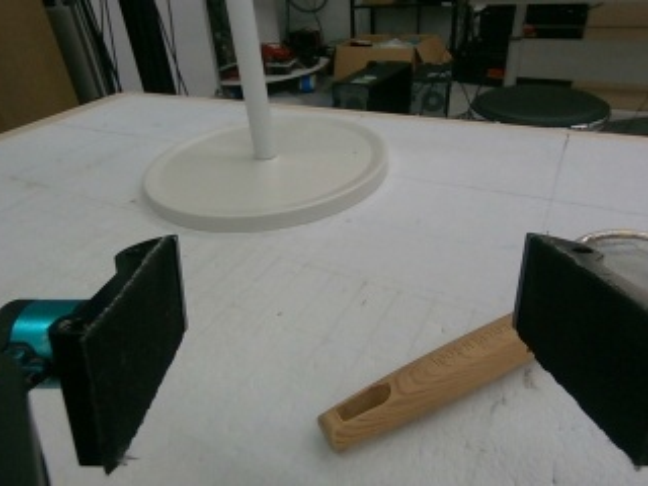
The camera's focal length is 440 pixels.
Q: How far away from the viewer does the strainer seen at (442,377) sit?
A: 16.9 cm
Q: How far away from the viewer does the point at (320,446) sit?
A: 16.8 cm
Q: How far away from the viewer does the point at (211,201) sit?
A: 31.8 cm
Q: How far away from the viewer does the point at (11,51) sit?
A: 175.8 cm
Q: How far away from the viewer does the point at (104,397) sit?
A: 6.4 cm
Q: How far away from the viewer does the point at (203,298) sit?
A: 24.6 cm
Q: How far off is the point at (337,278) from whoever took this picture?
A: 25.3 cm
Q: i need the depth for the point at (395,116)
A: 47.6 cm
